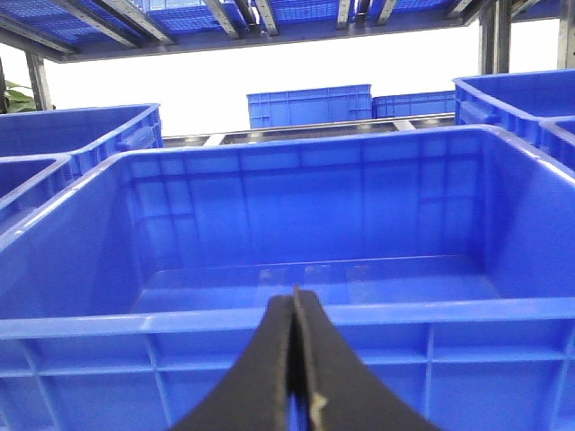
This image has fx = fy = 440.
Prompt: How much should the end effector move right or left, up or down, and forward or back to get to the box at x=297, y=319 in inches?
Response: 0.0 to the right / 0.5 up / 0.6 back

